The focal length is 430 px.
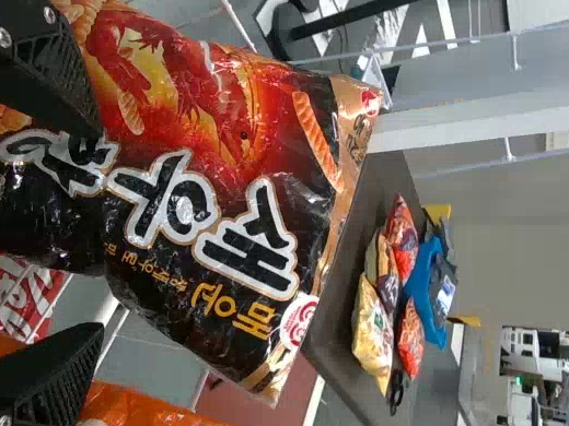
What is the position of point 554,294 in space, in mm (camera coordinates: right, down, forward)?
(1046, 319, 1697)

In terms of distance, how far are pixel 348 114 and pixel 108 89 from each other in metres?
0.112

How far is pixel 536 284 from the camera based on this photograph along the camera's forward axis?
1.703 meters

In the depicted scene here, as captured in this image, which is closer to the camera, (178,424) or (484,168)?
(178,424)

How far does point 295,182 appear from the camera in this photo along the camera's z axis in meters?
0.196

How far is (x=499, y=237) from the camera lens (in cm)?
163.5

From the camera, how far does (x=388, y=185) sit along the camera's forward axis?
47.37 inches

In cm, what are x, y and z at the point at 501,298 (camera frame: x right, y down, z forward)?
(91.2, 36.4, 183.1)

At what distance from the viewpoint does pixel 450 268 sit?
4.894 feet

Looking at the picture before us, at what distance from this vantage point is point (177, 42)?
19.1 cm

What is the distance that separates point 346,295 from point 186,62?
0.810 meters

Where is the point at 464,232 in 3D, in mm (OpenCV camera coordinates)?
(691, 75, 1686)

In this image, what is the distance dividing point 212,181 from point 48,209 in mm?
65

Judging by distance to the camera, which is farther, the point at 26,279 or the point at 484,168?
the point at 484,168

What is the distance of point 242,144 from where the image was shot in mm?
188

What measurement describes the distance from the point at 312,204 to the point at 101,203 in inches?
3.56

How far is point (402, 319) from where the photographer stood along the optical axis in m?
1.164

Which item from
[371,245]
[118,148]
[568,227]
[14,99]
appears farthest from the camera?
[568,227]

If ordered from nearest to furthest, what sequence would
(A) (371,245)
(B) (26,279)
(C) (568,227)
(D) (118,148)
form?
(D) (118,148), (B) (26,279), (A) (371,245), (C) (568,227)

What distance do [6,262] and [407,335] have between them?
111.4cm

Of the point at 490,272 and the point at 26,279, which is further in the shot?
the point at 490,272

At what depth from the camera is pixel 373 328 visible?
926 mm

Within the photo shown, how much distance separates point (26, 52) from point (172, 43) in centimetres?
8.8
